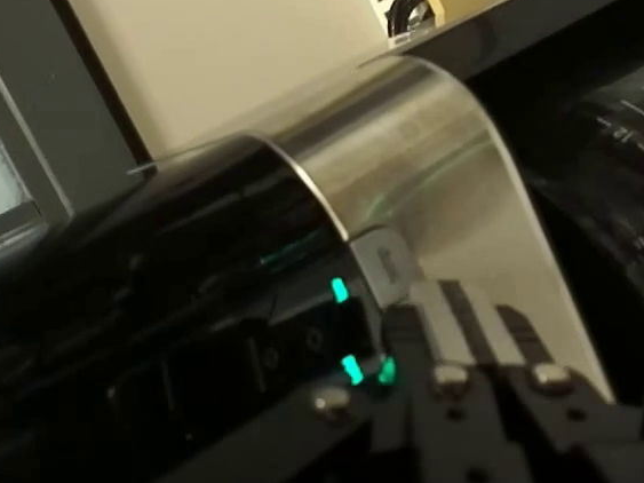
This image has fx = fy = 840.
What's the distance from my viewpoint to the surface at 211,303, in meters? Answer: Its depth is about 0.161 m.
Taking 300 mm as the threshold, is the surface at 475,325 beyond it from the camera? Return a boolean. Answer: False
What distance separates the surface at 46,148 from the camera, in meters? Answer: 0.524 m.
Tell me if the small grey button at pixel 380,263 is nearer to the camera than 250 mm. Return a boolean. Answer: True
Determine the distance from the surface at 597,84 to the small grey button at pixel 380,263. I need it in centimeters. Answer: It's about 12.4 cm.
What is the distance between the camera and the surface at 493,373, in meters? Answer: The camera is 0.137 m from the surface at 493,373.
